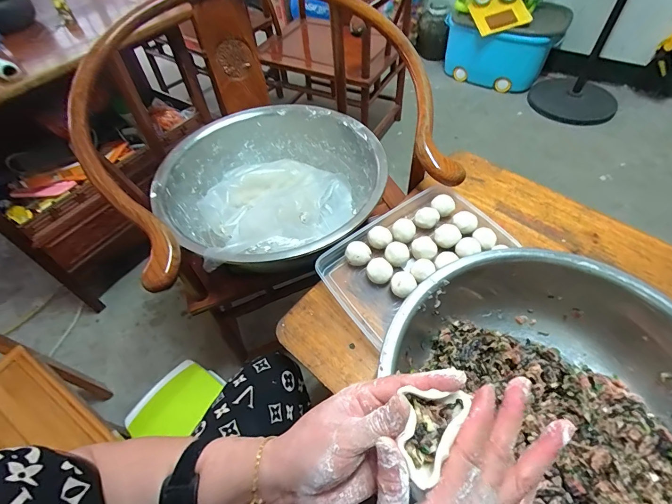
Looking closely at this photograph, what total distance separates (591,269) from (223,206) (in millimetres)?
639

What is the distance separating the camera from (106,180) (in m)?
0.591

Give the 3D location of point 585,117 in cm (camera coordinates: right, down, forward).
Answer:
(114.8, -62.0, 163.7)

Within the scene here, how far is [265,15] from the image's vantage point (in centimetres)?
153.8

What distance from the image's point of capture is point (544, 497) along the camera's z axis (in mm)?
349

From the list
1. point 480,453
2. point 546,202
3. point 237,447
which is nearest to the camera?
point 480,453

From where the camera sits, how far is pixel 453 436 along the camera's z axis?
234 millimetres

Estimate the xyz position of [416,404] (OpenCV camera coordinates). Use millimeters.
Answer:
(57, 108, 251)

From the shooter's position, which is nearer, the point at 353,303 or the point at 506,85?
the point at 353,303

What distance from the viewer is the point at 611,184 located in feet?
4.589

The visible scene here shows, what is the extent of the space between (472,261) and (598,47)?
170.8cm

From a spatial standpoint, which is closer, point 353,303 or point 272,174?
point 353,303

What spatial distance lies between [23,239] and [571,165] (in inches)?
73.32

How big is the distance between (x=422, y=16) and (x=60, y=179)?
182.2 cm

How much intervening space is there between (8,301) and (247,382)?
1.171 meters

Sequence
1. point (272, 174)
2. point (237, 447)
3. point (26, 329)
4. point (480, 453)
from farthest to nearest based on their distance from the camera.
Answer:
1. point (26, 329)
2. point (272, 174)
3. point (237, 447)
4. point (480, 453)

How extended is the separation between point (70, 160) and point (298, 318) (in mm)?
971

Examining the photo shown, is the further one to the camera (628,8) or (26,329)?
(628,8)

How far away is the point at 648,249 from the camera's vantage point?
0.614 m

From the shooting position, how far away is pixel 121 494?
0.983 ft

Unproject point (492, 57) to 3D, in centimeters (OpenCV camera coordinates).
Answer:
(76.8, -95.3, 174.3)

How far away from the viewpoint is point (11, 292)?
1.245m

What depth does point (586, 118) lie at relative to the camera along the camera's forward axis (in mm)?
1639
